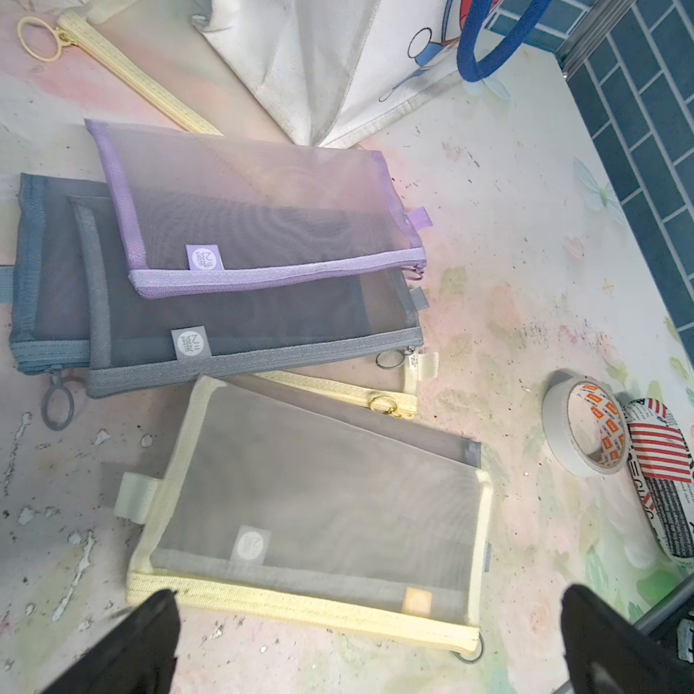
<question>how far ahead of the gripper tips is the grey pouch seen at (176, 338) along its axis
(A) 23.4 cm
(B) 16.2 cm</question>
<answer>B</answer>
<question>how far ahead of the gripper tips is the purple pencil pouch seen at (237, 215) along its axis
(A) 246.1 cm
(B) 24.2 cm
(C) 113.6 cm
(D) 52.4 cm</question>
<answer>B</answer>
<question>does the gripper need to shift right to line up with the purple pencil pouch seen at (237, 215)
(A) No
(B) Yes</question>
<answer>A</answer>
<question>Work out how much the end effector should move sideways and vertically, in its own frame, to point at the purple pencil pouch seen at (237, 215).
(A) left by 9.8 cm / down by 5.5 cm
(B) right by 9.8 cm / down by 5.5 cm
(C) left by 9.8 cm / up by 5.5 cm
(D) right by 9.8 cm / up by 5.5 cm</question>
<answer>C</answer>
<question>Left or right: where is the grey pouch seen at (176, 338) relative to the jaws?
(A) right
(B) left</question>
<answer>B</answer>
